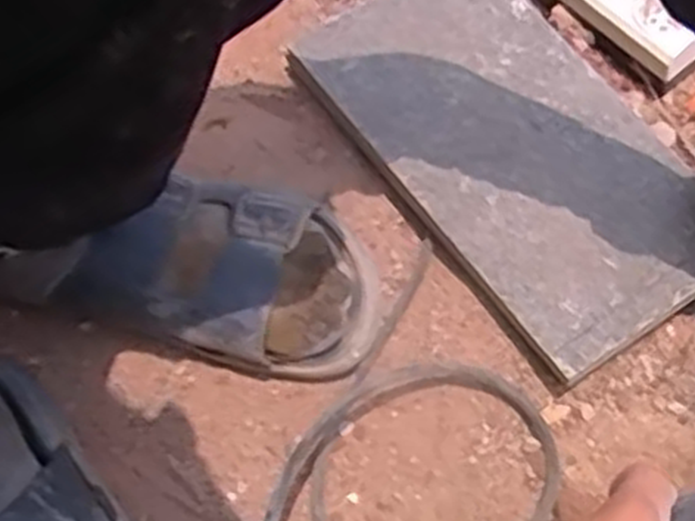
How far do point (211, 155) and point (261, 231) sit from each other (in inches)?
5.04

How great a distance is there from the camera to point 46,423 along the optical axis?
53.3 cm

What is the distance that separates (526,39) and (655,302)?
0.215 meters

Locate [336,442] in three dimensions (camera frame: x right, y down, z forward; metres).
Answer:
(-0.005, 0.103, 0.512)

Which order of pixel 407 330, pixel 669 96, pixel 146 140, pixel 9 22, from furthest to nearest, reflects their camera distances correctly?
pixel 669 96, pixel 407 330, pixel 146 140, pixel 9 22

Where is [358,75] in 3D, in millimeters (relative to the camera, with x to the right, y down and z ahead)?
(10, -119, 613)

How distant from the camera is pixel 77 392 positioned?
557 mm

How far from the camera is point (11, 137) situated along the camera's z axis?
39.0cm

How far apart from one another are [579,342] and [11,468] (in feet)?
0.974

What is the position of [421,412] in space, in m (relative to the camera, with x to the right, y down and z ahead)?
(0.044, 0.089, 0.521)

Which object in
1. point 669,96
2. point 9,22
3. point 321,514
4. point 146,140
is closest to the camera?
point 9,22

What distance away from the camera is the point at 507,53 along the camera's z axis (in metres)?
0.612

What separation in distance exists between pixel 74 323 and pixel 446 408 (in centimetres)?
22.8

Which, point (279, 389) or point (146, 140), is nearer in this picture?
point (146, 140)

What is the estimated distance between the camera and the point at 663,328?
52.9cm

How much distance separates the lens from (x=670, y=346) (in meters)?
0.523

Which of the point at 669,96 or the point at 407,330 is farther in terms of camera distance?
the point at 669,96

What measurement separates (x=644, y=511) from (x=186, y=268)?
28.9cm

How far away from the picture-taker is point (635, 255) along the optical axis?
0.518 m

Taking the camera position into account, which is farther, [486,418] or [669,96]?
[669,96]

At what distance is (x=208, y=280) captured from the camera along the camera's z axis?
51.3 centimetres

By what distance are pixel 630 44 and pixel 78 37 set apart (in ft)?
1.315

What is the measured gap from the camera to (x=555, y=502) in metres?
0.479
